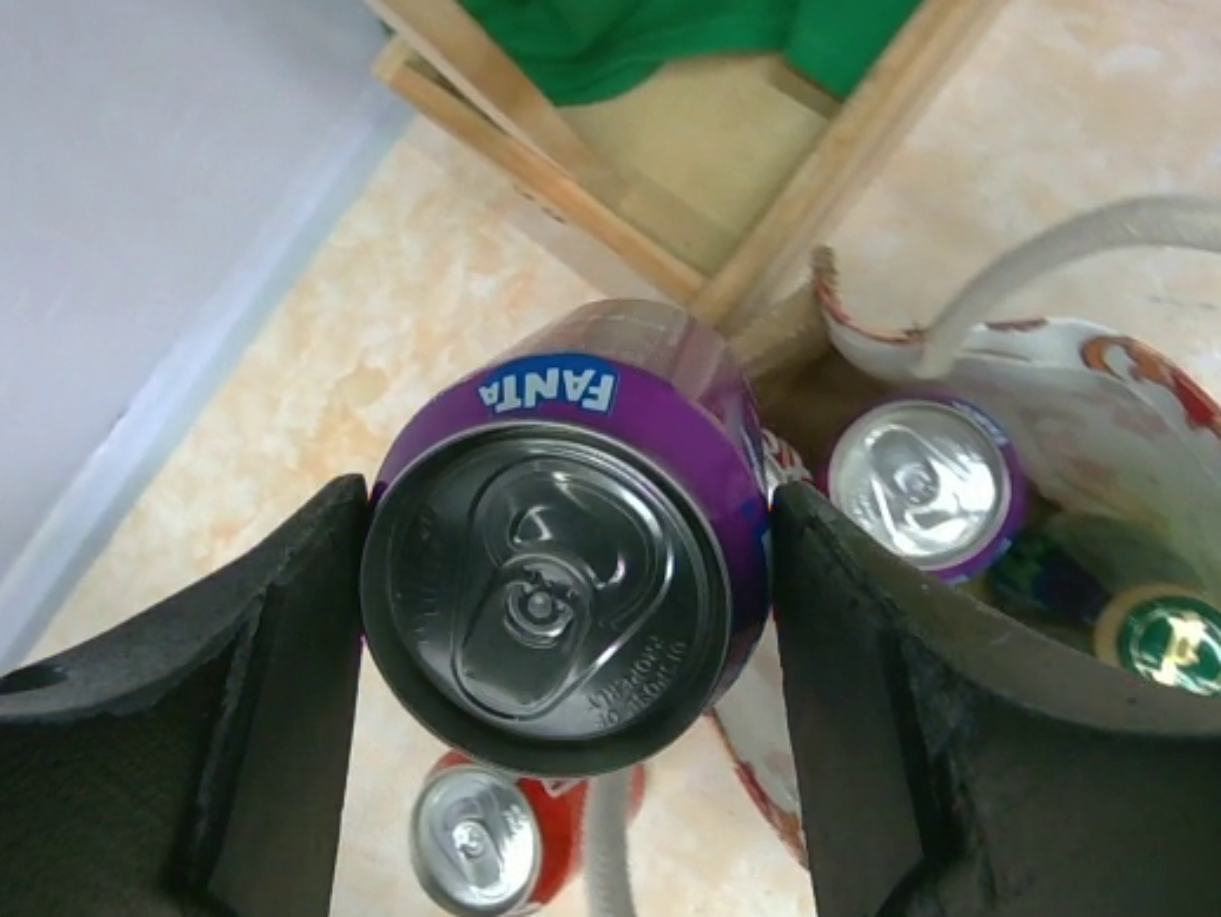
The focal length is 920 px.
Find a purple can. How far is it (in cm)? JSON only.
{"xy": [569, 552], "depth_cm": 12.8}
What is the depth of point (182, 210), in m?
0.502
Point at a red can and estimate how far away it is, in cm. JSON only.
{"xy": [496, 840], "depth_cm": 32.8}
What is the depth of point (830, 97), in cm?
43.4
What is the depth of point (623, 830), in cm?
19.8
